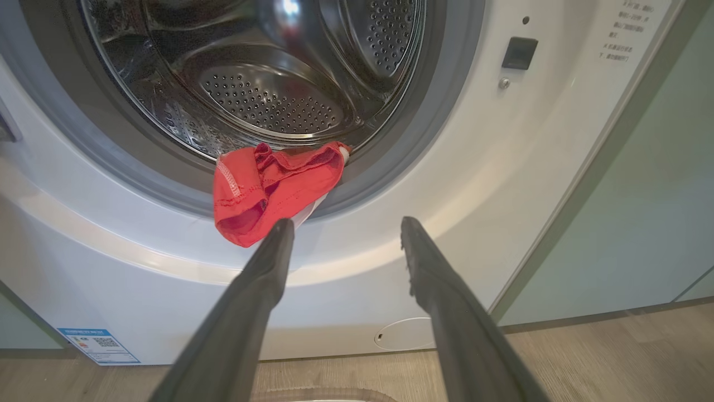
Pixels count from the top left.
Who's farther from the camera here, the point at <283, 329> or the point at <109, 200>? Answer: The point at <283, 329>.
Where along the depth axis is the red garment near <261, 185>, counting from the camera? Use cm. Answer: 24.8 cm.
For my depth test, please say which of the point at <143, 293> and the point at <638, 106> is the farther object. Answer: The point at <143, 293>.
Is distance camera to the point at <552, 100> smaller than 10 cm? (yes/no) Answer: No.
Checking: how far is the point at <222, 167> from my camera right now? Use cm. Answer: 24.8 cm.
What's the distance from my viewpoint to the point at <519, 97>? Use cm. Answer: 22.3 cm.
